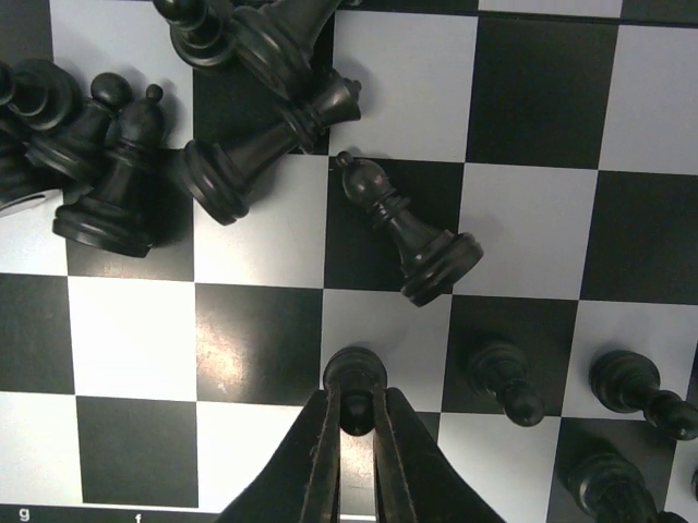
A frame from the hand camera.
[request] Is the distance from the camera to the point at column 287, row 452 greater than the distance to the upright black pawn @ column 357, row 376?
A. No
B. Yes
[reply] A
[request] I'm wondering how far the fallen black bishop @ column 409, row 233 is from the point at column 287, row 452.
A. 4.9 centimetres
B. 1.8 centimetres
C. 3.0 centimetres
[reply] A
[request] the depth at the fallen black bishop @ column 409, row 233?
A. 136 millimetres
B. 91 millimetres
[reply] B
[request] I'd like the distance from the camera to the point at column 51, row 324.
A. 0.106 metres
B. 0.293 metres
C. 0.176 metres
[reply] A
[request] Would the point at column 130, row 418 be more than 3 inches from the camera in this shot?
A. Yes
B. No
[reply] A
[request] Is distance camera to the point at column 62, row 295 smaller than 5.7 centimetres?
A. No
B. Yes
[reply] A
